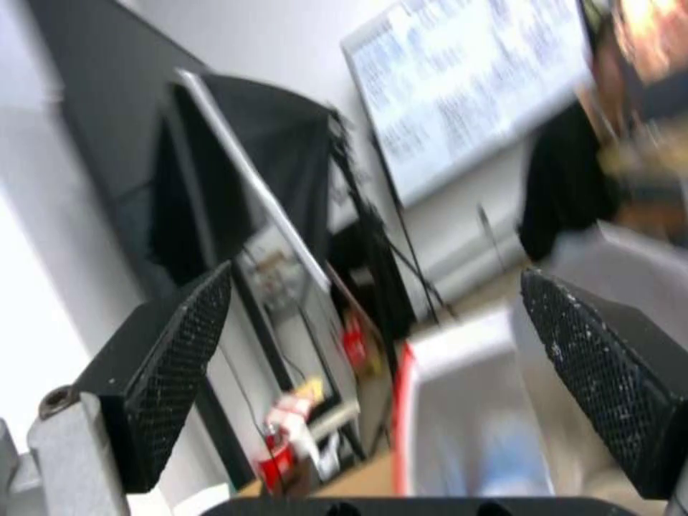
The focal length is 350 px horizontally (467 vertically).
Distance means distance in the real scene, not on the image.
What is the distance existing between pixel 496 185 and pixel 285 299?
1734 mm

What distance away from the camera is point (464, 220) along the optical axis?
264.2cm

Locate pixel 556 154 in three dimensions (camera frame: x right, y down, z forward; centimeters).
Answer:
(83.6, -31.0, 136.7)

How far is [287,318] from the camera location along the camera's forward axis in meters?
1.824

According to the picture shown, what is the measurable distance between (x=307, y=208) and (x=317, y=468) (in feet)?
2.106

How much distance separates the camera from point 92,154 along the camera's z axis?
0.679 meters

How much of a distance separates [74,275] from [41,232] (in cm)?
8.9

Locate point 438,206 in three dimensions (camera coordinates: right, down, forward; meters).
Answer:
(0.703, -0.293, 2.609)

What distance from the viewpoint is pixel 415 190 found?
2394mm

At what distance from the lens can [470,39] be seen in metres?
2.186

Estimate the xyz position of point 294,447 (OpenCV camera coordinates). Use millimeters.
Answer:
(-162, 457, 1122)

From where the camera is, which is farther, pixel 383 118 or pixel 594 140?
pixel 383 118

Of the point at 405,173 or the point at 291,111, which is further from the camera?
the point at 405,173

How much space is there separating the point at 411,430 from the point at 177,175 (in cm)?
80.0

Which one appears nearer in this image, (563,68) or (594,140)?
(594,140)

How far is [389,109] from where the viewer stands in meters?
2.264

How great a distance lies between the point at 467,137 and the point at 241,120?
169.0cm

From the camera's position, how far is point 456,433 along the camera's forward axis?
0.369 meters

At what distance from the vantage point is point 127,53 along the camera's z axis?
0.903 m

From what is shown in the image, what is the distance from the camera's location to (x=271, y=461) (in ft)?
3.534

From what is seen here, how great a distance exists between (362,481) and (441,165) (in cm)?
195.8
